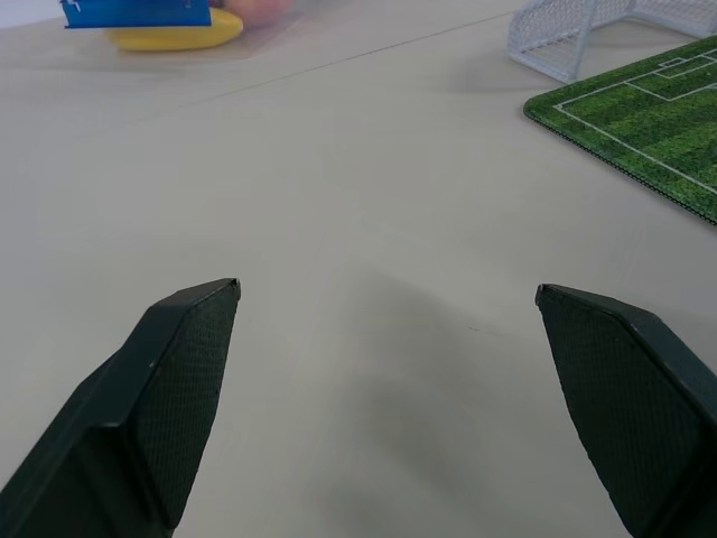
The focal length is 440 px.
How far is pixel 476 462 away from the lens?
106mm

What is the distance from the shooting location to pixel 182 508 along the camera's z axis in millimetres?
72

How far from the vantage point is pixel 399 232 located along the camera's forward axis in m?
0.176

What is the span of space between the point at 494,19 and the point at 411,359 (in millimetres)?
323

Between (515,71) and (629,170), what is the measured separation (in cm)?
12.1

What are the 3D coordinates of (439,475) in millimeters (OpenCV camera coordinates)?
(21, 50, 107)

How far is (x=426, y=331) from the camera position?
14.0cm

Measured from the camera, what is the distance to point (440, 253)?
0.164 meters

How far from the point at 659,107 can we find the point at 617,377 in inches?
8.02

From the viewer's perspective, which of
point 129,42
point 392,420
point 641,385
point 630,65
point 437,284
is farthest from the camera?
point 129,42

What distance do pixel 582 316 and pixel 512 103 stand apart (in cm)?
19.4

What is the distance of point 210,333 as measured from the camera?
0.275ft

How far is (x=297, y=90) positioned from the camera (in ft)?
0.969

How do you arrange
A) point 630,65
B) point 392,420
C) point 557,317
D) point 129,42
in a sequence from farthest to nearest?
point 129,42 → point 630,65 → point 392,420 → point 557,317

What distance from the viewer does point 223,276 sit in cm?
16.9

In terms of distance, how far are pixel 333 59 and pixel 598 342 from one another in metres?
0.309

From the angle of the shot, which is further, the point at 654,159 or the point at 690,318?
the point at 654,159

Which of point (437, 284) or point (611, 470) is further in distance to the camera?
point (437, 284)

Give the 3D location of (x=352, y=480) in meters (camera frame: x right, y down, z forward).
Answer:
(-0.001, 0.052, 0.109)

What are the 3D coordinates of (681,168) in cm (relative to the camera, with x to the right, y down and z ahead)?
(13.4, -4.2, 17.8)

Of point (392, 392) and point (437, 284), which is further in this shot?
point (437, 284)

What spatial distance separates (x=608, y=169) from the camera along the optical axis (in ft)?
0.616
